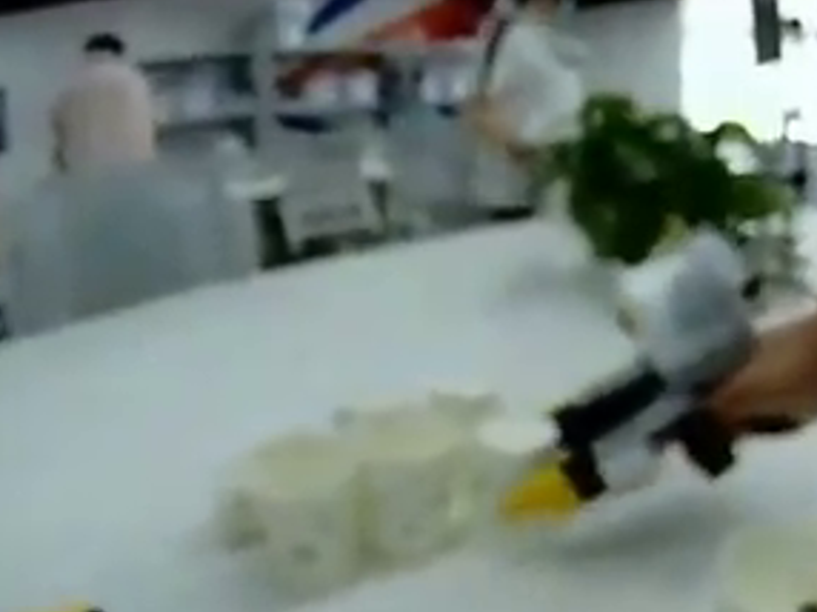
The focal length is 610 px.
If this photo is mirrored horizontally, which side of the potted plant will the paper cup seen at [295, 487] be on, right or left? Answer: Right
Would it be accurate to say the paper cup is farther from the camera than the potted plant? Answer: No
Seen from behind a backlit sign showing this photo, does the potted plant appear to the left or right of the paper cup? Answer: Left
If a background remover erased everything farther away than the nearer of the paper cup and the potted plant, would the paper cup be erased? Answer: No
